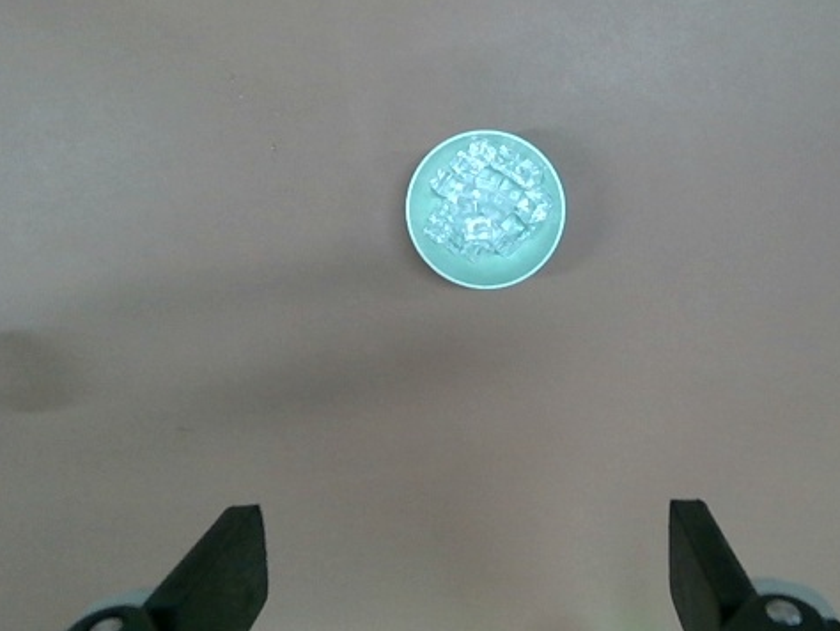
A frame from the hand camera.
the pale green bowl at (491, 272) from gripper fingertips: 445 mm
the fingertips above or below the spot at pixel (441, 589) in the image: above
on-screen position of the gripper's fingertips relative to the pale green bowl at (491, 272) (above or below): below
